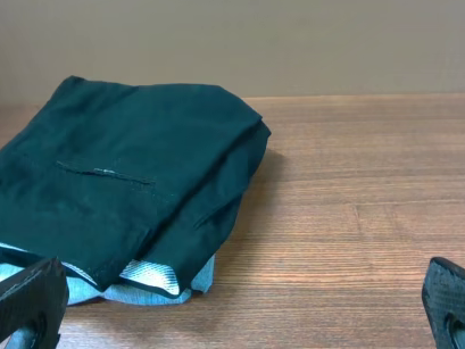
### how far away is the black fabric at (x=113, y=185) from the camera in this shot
31.0 centimetres.

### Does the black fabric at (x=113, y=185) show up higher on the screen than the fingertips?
Yes.

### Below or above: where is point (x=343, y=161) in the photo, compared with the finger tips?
Above.

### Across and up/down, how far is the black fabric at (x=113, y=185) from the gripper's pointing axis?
11.4 centimetres left, 9.5 centimetres down.

